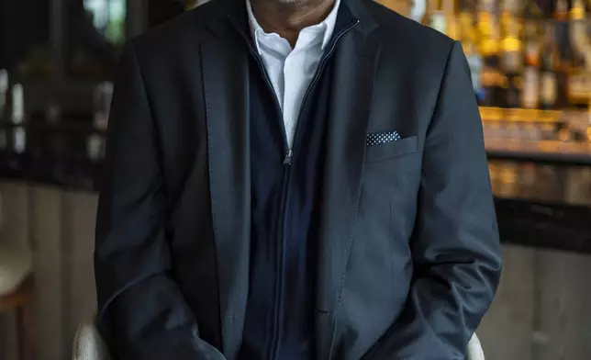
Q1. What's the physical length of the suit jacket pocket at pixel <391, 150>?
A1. Around 0.3 feet long.

